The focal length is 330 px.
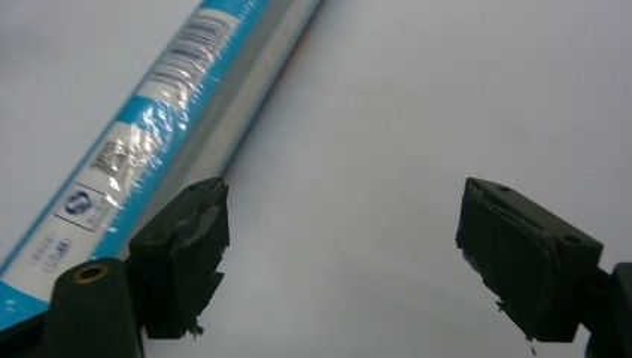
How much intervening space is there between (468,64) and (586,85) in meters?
0.06

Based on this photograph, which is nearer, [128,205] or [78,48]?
[128,205]

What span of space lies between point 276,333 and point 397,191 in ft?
0.31

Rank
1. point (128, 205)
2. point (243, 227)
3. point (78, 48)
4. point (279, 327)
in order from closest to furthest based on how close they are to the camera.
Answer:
1. point (128, 205)
2. point (279, 327)
3. point (243, 227)
4. point (78, 48)

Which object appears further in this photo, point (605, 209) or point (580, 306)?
point (605, 209)

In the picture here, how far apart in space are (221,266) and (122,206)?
6.0 centimetres

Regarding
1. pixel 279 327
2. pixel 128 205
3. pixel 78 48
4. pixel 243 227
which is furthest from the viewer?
pixel 78 48

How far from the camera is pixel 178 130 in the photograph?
0.486 feet

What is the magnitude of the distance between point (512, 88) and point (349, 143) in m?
0.10

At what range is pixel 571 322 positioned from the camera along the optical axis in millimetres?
67

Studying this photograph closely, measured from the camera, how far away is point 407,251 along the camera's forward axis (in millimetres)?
160

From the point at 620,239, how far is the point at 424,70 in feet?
0.43

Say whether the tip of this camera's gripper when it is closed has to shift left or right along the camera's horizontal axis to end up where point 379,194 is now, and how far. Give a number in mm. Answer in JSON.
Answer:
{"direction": "right", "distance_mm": 25}

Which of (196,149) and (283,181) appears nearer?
(196,149)

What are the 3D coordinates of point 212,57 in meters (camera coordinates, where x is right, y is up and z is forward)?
(-0.051, 0.060, 0.161)

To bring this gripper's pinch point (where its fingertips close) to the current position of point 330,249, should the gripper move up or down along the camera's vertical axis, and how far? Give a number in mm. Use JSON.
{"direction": "down", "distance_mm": 30}

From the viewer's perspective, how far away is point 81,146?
22.4cm

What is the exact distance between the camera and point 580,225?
0.15 meters

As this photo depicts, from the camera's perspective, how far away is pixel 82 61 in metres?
0.26

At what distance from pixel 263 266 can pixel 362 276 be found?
51 millimetres

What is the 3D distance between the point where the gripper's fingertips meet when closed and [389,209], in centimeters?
6.6

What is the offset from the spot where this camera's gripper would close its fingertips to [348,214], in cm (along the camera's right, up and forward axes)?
(0.8, -1.2, 6.0)

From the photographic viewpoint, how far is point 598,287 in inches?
2.52

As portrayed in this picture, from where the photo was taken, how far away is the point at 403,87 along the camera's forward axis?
20.2 cm

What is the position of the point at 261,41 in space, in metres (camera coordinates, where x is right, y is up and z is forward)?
(-0.030, 0.077, 0.180)

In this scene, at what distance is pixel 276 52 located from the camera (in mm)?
193

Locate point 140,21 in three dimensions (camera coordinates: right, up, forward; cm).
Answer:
(-14.9, 13.4, 27.4)
